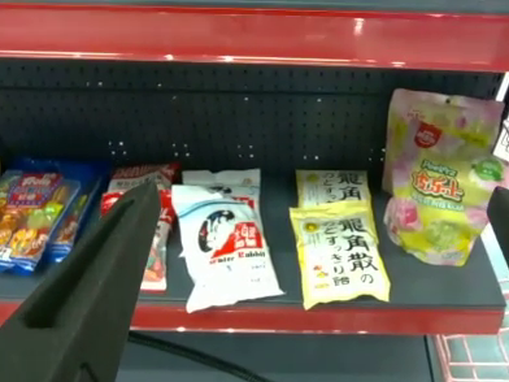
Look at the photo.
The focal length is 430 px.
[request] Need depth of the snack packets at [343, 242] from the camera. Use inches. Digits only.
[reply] 25.2
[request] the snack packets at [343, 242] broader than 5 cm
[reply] Yep
